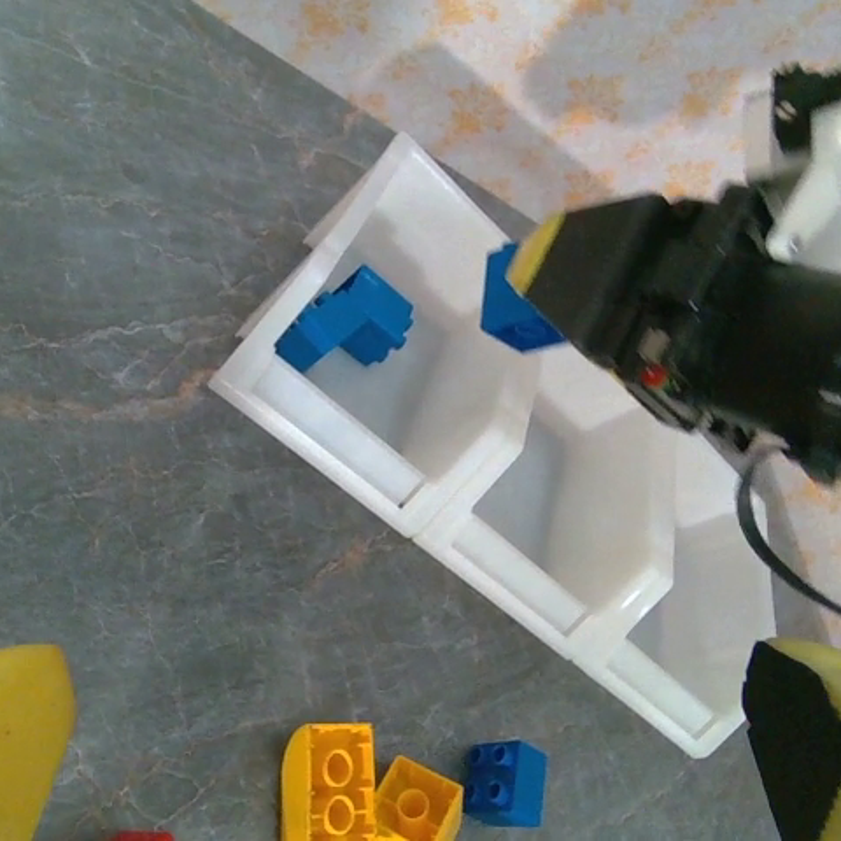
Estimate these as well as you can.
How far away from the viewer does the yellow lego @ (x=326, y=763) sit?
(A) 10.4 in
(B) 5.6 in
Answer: A
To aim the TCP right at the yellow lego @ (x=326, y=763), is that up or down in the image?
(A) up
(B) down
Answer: B
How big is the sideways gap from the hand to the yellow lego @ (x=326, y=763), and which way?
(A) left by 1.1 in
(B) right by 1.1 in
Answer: A
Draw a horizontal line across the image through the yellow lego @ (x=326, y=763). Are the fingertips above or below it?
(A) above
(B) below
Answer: A
